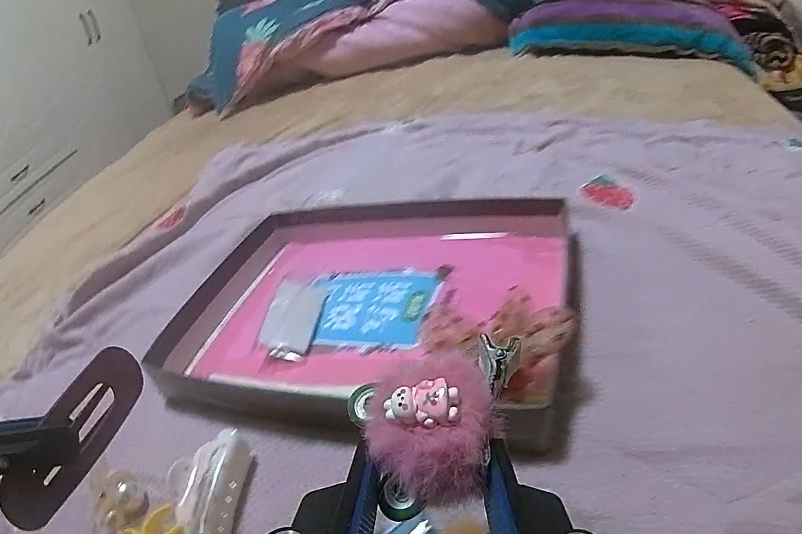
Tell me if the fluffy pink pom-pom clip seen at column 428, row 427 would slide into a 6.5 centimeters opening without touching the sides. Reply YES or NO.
YES

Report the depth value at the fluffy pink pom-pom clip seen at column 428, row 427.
11 centimeters

